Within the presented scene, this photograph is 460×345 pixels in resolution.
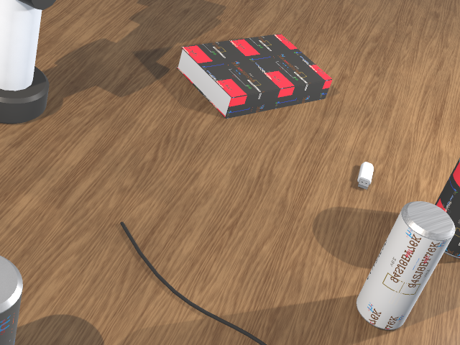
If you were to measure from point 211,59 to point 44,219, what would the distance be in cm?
37.1

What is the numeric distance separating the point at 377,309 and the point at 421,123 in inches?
16.98

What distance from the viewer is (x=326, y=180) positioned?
1019 millimetres

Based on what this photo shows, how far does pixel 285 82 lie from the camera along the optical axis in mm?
1112

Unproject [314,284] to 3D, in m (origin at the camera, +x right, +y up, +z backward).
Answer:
(0.088, -0.116, -0.869)

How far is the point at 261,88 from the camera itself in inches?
42.68

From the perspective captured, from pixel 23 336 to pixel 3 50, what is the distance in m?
0.337

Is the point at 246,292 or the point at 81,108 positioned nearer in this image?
the point at 246,292

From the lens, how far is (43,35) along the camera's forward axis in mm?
1113

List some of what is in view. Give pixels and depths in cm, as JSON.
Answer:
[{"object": "book", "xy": [253, 75], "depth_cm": 110.6}, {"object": "can", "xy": [405, 264], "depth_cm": 78.7}]

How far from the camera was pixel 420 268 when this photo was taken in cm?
78.6

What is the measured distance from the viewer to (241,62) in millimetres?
1125

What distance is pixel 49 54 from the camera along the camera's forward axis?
1080 mm

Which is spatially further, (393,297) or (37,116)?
(37,116)

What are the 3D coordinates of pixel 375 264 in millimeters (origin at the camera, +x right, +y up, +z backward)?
(144, -91, -823)

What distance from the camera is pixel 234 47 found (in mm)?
1151

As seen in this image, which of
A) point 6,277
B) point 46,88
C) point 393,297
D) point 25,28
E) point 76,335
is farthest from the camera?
point 46,88

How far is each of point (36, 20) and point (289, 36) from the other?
0.496 m
